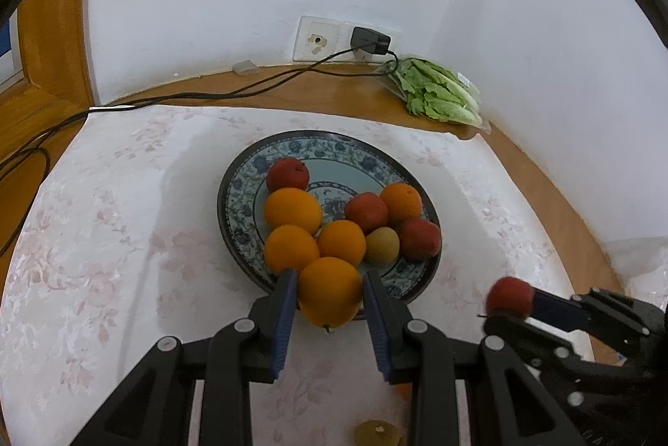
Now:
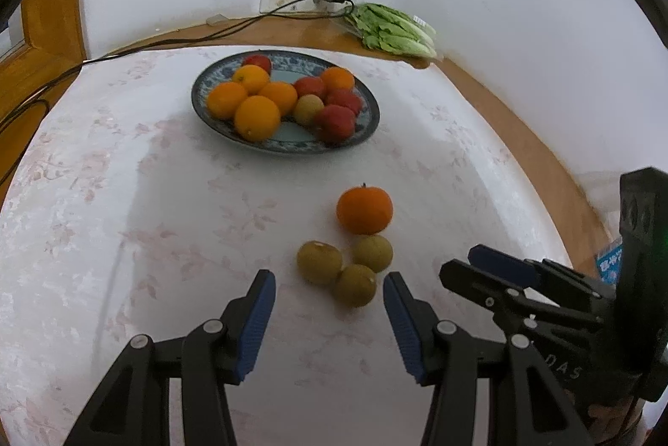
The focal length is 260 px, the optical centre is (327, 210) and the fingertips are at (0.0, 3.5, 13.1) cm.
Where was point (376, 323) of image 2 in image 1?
out of view
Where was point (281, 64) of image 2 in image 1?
[325, 151]
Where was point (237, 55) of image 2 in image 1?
[273, 138]
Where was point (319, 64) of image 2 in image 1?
[370, 152]
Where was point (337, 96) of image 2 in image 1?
[403, 225]
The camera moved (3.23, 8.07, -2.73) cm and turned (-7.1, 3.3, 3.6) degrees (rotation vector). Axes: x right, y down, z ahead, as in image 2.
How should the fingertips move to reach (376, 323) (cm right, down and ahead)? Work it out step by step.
Same point in image 1: out of view, so can't triangulate
Estimated depth: about 14.1 cm
Right of the camera: about 2.9 cm
Down from the camera: about 6.6 cm
From the fingertips = (right, down, depth) - fingertips = (2.9, 6.6, 14.1) - (0.0, 3.5, 13.1) = (2.9, 3.1, 1.0) cm
Between the fingers? no
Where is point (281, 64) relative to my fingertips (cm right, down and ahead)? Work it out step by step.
Same point in image 1: (325, 151)
Lens distortion: too large to triangulate
Estimated depth: about 25.9 cm
Right of the camera: about -5.2 cm
Down from the camera: about -16.5 cm
From the fingertips = (right, down, depth) - fingertips = (-5.2, -16.5, 25.9) - (0.0, 3.5, 13.1) = (-5.2, -20.0, 12.8) cm
Between the fingers? no
